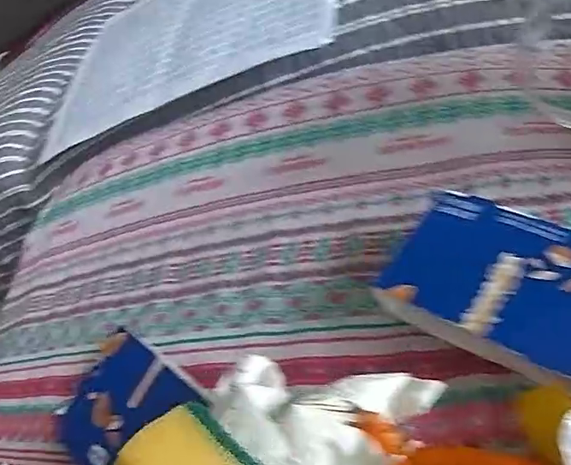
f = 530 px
**Question:** how much behind the spot at pixel (529, 397) is the spot at pixel (404, 80)
In mm, please.
**Answer:** 162 millimetres

**Question:** how much behind the spot at pixel (357, 423) is the spot at pixel (246, 212)
In mm, please.
**Answer:** 150 millimetres

**Question:** Which is the more distant of the spot at pixel (363, 124) and the spot at pixel (12, 105)?
**Answer:** the spot at pixel (12, 105)

**Question:** How far does the spot at pixel (172, 318) lie from the point of view of this shot? In mm, please.
**Answer:** 290 millimetres

**Question:** how far between the spot at pixel (172, 318) and the spot at pixel (12, 105)
In mm, please.
**Answer:** 488 millimetres

**Question:** need distance the spot at pixel (404, 80) to the spot at pixel (246, 212)
In mm, please.
**Answer:** 128 millimetres

